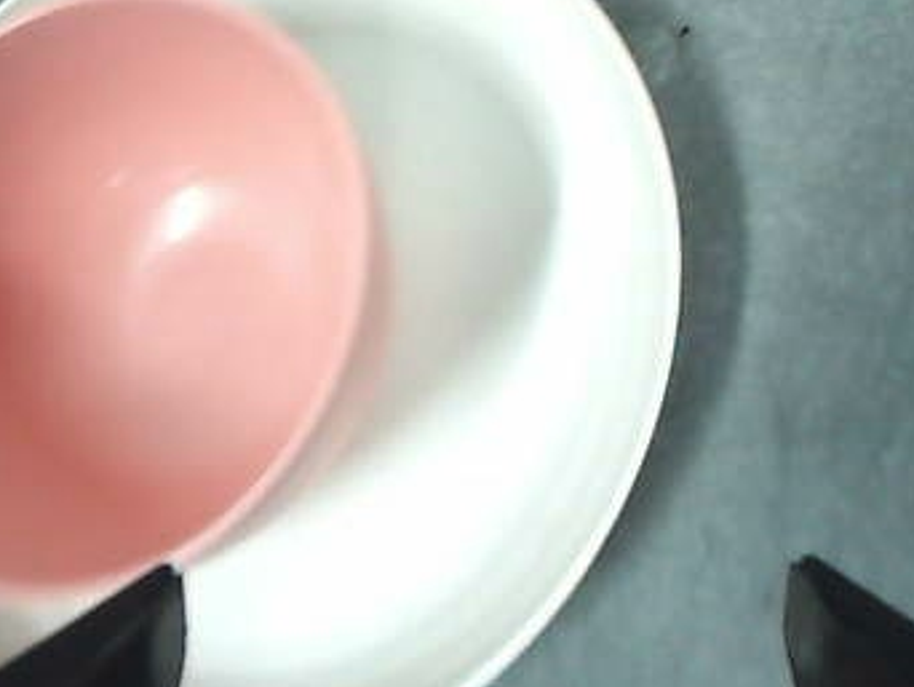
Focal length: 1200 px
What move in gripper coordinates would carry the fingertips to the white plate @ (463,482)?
Left: 4 millimetres, down: 55 millimetres and forward: 122 millimetres

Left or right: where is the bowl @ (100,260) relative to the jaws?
Left

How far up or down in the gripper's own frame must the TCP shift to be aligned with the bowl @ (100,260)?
Down: 22 millimetres

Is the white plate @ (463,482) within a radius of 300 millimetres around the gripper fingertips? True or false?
True

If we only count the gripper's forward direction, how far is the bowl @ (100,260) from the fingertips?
Roughly 173 millimetres

